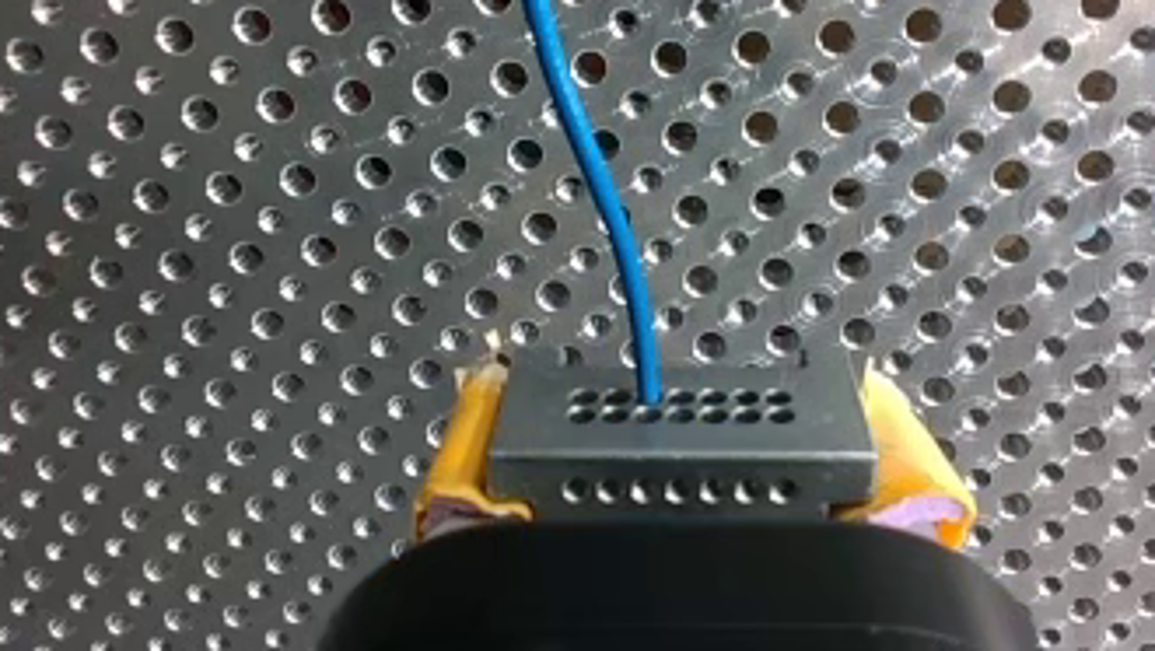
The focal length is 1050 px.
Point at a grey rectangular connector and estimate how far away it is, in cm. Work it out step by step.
Pixel: (750, 449)
Edge pixels: (495, 435), (869, 435)
Size in pixels = 869 - 495 = 374 px
True size ≈ 3.9 cm
Depth = focal length · true size / size in pixels = 1050 · 3.9 / 374 = 10.9 cm
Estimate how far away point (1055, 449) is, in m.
0.295
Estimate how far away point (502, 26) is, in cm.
25.5
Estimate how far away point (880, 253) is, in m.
0.273
